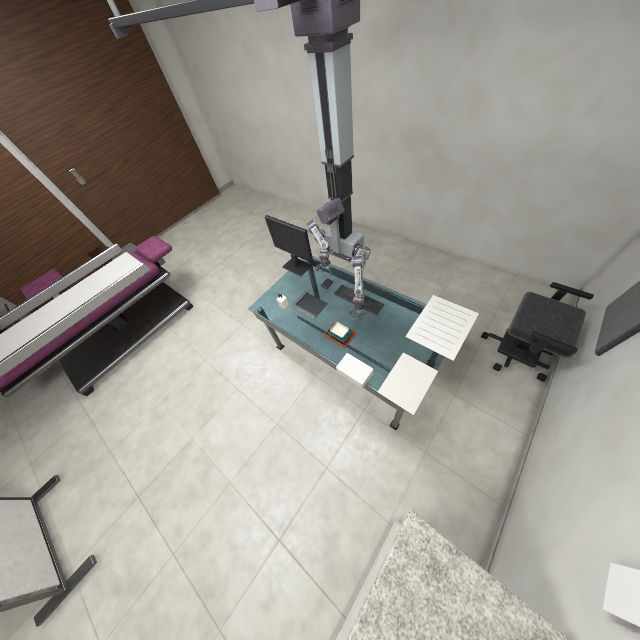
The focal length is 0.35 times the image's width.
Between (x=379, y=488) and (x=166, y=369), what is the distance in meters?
2.583

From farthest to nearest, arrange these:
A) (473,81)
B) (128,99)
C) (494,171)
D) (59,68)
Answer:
(128,99) > (59,68) > (494,171) > (473,81)

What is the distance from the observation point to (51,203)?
341.9cm

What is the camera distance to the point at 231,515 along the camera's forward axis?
6.778 ft

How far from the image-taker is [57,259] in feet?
12.173

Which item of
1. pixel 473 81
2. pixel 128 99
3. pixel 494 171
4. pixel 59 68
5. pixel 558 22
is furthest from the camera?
pixel 128 99

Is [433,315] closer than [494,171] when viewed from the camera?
Yes

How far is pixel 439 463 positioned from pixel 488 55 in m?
3.249

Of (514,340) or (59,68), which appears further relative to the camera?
(59,68)

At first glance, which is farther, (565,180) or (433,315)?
(565,180)

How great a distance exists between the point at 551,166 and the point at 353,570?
11.760ft

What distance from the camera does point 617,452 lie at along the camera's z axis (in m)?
1.190

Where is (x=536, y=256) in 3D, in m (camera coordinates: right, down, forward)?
(2.366, -0.694, 2.764)

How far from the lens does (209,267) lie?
393.8 centimetres

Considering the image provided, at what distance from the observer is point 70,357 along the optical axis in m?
3.116

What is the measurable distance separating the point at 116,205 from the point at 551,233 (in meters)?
5.766

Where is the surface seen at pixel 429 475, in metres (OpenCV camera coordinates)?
(0.879, 1.248, 2.030)

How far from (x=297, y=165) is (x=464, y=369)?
3.716 metres

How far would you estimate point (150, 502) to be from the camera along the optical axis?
2.203 meters

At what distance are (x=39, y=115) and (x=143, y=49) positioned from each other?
1.622 meters

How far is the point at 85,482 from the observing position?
237.5 centimetres

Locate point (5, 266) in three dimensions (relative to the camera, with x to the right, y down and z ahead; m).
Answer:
(-4.160, -0.708, 3.346)

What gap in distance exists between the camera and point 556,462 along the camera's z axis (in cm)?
157.2
